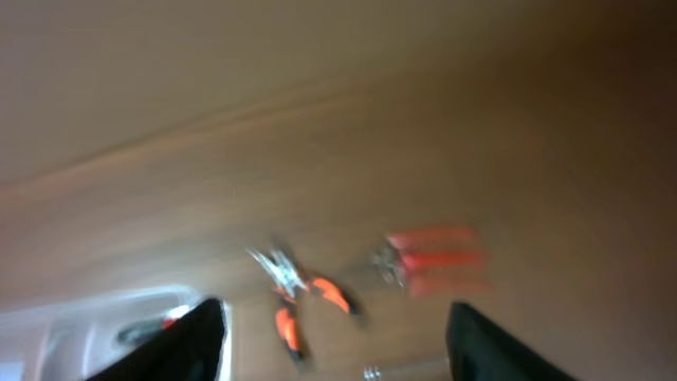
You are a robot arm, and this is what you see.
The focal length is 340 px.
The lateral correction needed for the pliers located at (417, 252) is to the right.
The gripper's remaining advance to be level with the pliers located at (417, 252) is 285 millimeters.
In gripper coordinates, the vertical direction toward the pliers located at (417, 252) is down.
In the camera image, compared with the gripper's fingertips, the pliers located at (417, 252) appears higher.
